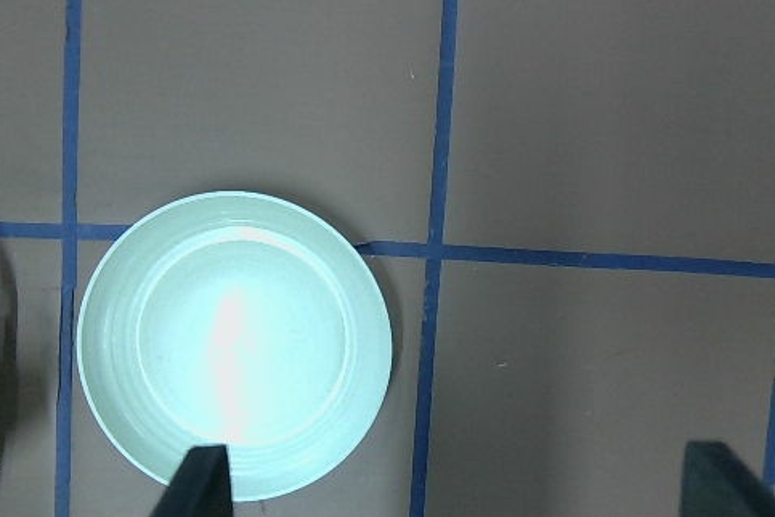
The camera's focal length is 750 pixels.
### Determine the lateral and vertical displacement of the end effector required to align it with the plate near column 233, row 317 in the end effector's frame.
The in-plane displacement from the gripper axis to the plate near column 233, row 317 amounts to 0.129 metres to the left and 0.055 metres down.

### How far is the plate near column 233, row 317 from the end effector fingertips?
The fingertips are 0.355 metres from the plate near column 233, row 317.

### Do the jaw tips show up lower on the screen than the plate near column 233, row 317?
Yes.

